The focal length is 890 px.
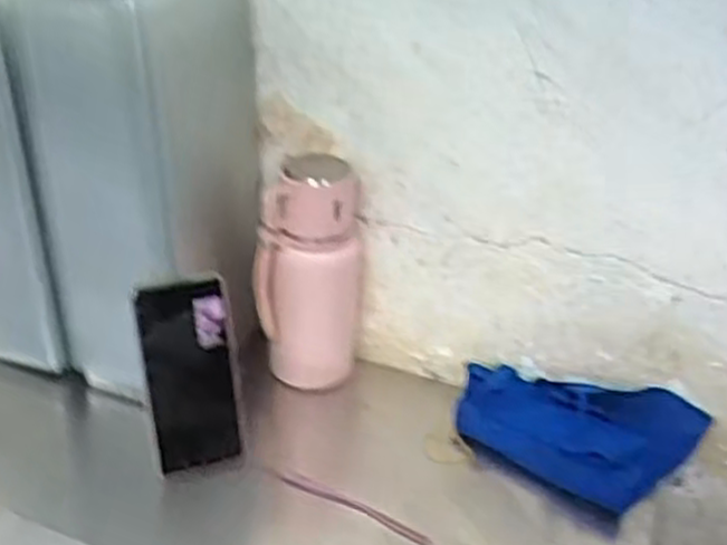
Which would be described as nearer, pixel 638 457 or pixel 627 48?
pixel 627 48

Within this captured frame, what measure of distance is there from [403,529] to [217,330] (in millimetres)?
215

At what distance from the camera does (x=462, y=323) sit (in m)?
0.803

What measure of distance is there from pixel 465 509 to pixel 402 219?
0.247 meters

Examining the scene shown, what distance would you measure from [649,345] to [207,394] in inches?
20.95

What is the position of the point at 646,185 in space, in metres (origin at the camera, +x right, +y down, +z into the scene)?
(0.210, -0.064, 0.672)

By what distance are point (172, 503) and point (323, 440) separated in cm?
13.9

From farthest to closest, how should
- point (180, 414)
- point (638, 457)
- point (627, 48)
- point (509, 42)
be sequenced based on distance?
point (180, 414) → point (638, 457) → point (509, 42) → point (627, 48)

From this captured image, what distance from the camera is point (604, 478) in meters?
0.721

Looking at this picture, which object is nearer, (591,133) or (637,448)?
(591,133)

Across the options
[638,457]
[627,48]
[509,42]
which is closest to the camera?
[627,48]

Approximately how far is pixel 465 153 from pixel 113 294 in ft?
1.079

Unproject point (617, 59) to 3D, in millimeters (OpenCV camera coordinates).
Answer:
(176, -148, 628)

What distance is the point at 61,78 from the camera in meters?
0.682

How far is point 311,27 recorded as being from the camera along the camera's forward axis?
0.722 meters

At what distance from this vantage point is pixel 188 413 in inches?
42.16

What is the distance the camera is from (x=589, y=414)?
2.456 feet

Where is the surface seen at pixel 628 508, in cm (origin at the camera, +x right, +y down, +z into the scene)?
(21.5, 19.2, 73.3)

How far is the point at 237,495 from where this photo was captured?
71.0cm

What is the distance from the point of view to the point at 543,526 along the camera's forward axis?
0.723m

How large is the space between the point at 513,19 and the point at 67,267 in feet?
1.427

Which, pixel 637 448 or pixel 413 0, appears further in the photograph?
pixel 637 448

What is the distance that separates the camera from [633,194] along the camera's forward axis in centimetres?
68.0
